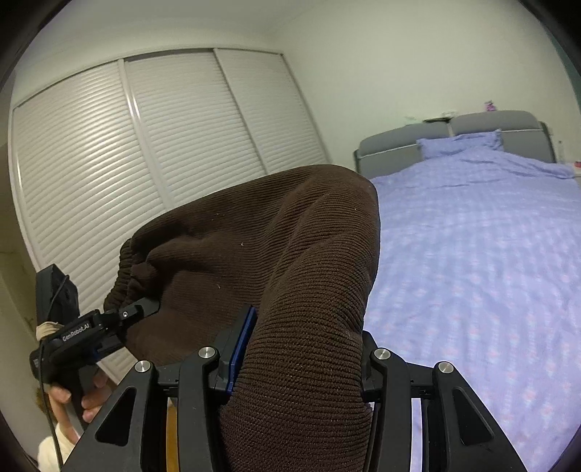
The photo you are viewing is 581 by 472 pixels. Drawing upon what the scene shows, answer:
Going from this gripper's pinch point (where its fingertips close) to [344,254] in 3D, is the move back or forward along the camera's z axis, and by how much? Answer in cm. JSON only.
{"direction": "back", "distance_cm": 3.8}

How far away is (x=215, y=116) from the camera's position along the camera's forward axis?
1.40 metres

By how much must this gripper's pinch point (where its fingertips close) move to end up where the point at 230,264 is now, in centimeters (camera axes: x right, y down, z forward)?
(-4.5, -2.6, 2.2)

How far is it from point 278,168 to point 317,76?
1192 mm

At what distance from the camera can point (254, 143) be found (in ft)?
5.50

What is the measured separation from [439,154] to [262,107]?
152.7cm

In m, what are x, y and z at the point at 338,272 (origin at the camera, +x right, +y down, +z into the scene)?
(0.017, 0.009, 0.085)

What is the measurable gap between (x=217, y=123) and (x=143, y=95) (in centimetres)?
63.3

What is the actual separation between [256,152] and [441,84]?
1758 mm

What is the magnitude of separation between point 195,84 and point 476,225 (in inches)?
75.88

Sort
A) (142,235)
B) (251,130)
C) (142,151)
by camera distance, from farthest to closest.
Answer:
(251,130), (142,151), (142,235)

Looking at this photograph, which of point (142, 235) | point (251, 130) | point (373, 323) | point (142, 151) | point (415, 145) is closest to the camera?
point (142, 235)

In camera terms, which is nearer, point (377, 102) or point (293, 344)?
point (293, 344)

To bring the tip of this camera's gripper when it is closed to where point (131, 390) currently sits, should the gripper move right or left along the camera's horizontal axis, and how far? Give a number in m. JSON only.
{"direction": "left", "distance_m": 0.054}

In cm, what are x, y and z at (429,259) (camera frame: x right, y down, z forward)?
(40.1, 2.8, 58.0)

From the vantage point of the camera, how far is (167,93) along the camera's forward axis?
3.576ft

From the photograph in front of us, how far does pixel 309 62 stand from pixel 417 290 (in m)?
2.50

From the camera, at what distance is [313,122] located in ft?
7.21

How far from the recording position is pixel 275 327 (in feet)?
0.24

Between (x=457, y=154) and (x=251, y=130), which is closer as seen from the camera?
(x=457, y=154)

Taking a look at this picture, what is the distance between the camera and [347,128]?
6.635ft

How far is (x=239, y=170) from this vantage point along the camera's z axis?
5.196 ft

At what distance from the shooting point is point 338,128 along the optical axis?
209.1cm

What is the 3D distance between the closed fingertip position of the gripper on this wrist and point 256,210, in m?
0.07

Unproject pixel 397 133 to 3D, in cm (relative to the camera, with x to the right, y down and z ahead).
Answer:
(87.8, -98.9, 158.1)

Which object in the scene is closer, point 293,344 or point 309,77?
point 293,344

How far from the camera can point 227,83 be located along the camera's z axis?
1.43 metres
